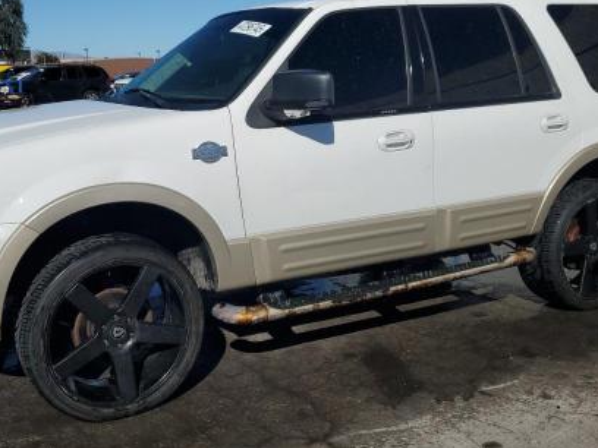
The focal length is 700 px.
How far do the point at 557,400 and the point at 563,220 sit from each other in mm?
1263

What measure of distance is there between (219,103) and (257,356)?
1.54 m

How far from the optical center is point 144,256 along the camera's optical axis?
3151mm

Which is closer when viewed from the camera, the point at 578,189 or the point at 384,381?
the point at 384,381

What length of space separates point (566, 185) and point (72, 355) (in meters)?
3.09

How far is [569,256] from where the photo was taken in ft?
15.1

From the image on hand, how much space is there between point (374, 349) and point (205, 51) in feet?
6.48

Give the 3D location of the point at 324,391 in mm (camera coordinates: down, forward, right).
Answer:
(840, 3592, 125)

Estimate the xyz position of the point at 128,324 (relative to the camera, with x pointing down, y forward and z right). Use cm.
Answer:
(46, 321, -79)

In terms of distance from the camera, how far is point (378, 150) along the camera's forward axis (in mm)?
3607

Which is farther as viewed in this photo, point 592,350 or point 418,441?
point 592,350

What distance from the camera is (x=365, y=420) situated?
3297 mm

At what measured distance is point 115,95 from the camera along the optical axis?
4.11 m

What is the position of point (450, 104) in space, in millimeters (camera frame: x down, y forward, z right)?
(-654, 3852, 824)

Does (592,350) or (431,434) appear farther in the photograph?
(592,350)

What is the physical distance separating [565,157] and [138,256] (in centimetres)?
263

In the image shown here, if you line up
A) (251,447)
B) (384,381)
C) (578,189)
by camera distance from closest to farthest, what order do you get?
(251,447) < (384,381) < (578,189)

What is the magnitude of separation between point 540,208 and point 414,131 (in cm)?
107

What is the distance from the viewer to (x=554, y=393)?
3576 millimetres

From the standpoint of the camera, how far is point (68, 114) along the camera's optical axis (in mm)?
3444

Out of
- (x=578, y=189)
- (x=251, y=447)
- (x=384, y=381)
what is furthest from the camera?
(x=578, y=189)

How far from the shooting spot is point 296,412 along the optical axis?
3392 millimetres

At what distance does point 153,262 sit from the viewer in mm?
3174
